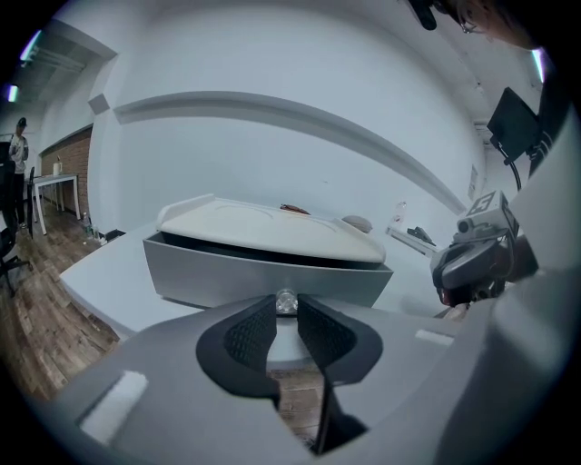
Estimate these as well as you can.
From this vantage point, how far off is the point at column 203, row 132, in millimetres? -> approximately 834 millimetres
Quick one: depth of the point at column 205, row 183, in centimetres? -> approximately 97.4 centimetres
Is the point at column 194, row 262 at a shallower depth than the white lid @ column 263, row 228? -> yes
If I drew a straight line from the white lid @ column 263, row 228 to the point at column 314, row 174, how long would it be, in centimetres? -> approximately 103.1 centimetres
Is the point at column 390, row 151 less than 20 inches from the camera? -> no
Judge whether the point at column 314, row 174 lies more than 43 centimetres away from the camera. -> yes
